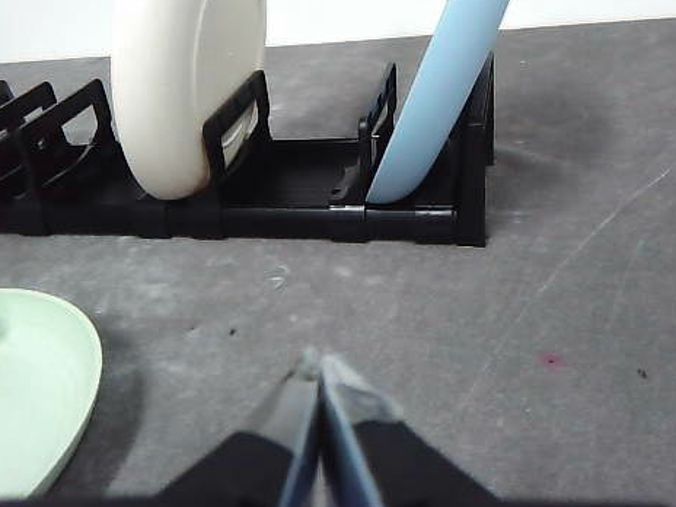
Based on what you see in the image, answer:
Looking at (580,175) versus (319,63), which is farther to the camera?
(319,63)

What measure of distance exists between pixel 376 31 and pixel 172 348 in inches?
20.97

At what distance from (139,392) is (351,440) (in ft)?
0.815

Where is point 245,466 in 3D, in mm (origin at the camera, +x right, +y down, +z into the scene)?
(-12, 28, 86)

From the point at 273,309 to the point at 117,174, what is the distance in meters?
0.229

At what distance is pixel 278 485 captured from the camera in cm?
8.2

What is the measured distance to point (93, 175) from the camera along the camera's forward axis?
51.2cm

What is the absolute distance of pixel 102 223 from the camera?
44.8cm

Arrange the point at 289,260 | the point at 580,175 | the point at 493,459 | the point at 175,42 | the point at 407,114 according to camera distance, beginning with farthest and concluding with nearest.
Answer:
1. the point at 580,175
2. the point at 289,260
3. the point at 175,42
4. the point at 407,114
5. the point at 493,459

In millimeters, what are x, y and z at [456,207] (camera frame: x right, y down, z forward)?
(69, -27, 382)

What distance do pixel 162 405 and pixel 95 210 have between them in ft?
0.619

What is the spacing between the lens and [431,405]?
0.288 meters

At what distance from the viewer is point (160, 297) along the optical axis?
382 mm

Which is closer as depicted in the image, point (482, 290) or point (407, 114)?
point (407, 114)

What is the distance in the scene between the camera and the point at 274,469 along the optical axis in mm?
86

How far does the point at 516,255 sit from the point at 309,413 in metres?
0.287

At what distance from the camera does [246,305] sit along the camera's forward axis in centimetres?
36.5

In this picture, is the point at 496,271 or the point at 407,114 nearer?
the point at 407,114

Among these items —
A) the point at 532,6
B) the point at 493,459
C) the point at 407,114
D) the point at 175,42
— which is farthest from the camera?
the point at 532,6

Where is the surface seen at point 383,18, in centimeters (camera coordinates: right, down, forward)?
(5.2, -26.9, 74.9)

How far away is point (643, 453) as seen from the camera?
10.06 inches

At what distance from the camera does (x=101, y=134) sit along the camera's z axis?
1.693 feet

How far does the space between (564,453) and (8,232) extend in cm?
40.1
